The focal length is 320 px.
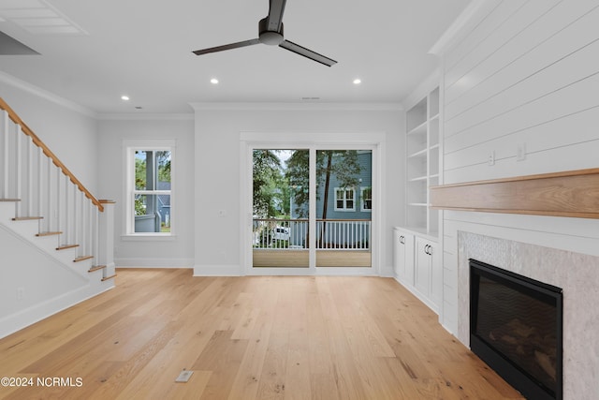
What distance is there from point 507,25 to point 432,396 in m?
2.50

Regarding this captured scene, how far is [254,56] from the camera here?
11.2ft

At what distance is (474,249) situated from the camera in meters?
2.61

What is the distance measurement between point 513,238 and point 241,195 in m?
3.81

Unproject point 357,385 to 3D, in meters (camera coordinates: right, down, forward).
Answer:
(0.39, 1.24, 2.12)

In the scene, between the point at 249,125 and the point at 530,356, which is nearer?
the point at 530,356

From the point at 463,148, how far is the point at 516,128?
2.25 feet

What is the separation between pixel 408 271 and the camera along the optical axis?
4.38m

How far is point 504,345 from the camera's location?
88.7 inches

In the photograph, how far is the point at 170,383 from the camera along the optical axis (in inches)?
83.8

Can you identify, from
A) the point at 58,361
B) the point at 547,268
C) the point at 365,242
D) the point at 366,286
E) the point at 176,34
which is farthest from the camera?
the point at 365,242

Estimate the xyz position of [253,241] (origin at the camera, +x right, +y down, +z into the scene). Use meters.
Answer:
(-0.77, 0.68, 5.25)

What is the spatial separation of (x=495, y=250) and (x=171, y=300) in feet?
11.5

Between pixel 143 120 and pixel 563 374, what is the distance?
6.31 metres

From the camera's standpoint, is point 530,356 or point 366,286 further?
point 366,286

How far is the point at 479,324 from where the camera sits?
8.39 feet

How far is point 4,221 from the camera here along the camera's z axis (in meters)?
2.84

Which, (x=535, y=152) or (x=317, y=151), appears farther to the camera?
(x=317, y=151)

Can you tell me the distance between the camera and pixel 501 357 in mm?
2242

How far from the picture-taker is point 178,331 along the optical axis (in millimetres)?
2986

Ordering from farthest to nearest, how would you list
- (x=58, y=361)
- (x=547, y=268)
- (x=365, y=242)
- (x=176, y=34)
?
(x=365, y=242) > (x=176, y=34) > (x=58, y=361) > (x=547, y=268)

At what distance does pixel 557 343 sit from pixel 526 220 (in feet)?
2.32

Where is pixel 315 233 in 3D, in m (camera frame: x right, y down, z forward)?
(0.27, 0.56, 5.29)
